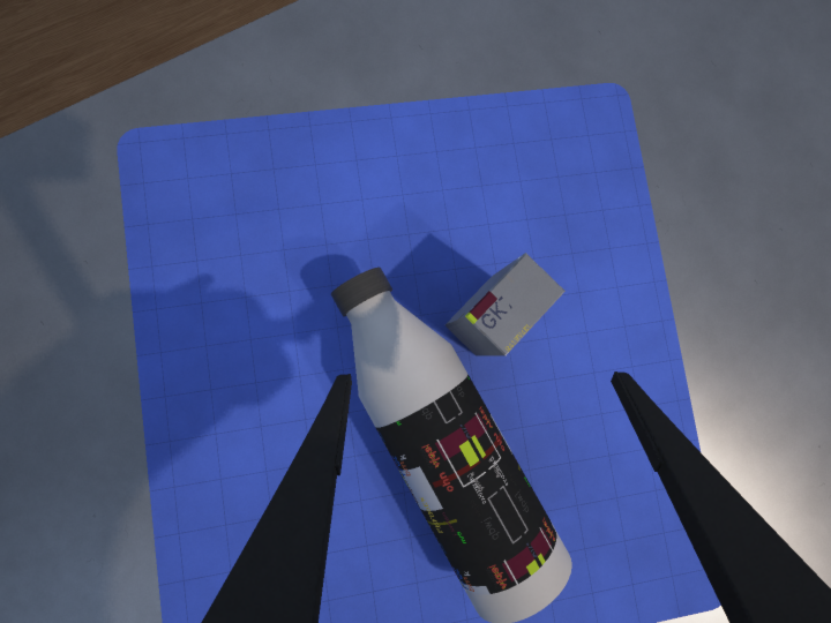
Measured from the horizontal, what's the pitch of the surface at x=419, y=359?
27 degrees
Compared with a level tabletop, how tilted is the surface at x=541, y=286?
0 degrees
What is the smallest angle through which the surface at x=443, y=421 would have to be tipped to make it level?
6 degrees
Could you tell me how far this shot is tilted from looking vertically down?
7 degrees
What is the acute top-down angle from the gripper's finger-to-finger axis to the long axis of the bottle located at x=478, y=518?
61 degrees
